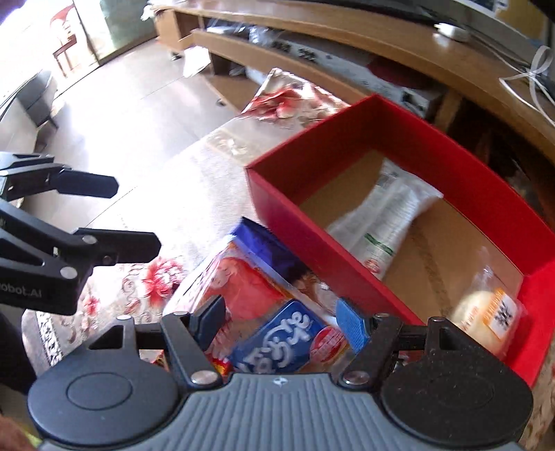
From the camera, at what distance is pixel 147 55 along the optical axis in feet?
4.330

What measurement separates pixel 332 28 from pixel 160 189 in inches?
11.20

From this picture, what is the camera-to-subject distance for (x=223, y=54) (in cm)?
48.1

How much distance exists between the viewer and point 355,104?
0.228m

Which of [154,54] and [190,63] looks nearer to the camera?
[190,63]

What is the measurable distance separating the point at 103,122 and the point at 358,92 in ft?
3.941

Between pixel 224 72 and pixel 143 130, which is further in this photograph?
pixel 143 130

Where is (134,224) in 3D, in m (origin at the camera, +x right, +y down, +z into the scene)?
(-0.163, -0.019, 0.257)

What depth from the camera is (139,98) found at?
3.156 ft

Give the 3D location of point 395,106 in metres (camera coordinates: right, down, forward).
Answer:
(0.125, -0.145, 0.232)

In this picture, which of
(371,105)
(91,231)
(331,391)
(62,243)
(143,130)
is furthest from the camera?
(143,130)

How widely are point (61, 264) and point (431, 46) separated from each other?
392mm

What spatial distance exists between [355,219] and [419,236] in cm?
7.4

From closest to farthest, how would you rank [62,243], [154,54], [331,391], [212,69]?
[331,391], [62,243], [212,69], [154,54]

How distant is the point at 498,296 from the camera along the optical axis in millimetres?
148

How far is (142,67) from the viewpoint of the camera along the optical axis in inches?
47.31

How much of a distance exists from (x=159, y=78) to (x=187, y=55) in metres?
0.462

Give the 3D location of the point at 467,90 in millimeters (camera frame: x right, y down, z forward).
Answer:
(183, -148, 169)

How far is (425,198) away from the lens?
0.704 feet

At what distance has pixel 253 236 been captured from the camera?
0.748 ft

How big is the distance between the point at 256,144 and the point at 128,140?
784 mm

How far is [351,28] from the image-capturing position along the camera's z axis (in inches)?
8.87

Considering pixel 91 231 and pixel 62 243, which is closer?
pixel 62 243
